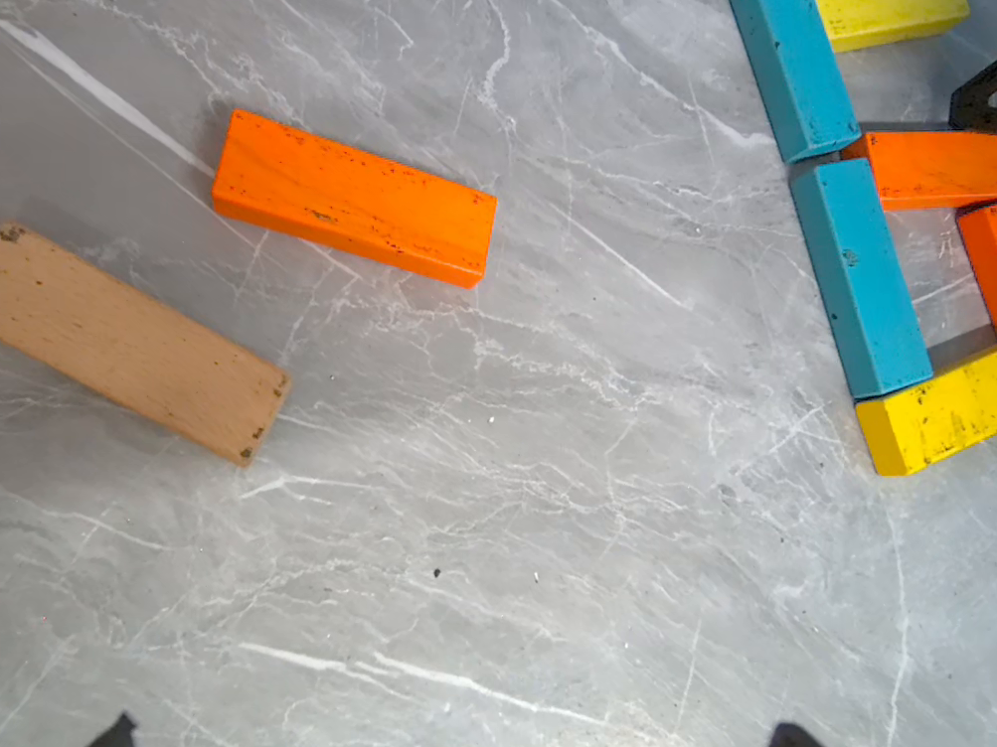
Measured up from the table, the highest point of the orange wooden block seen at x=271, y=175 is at 1.5 cm.
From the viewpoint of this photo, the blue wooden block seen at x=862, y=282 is 26.7 cm away.
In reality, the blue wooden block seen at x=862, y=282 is 3.3 cm wide.
